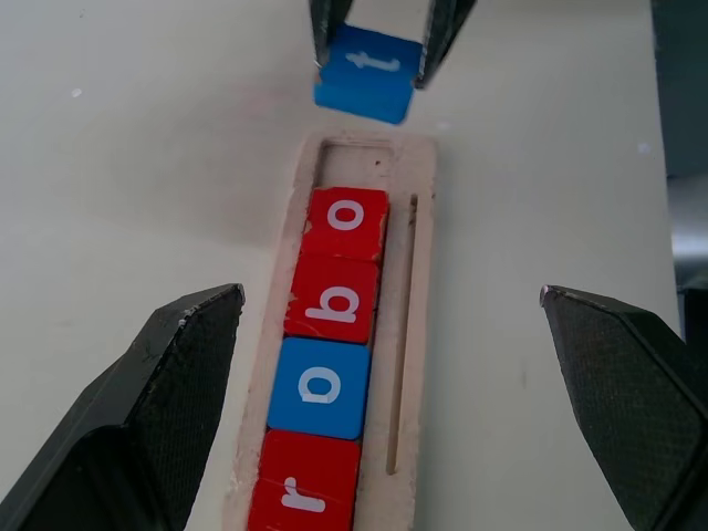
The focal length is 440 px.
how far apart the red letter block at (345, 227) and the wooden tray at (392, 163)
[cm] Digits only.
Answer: 4.2
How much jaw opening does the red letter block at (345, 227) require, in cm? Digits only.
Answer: 3.0
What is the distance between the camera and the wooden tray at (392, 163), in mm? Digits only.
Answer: 191
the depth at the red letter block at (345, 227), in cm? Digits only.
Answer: 16.9
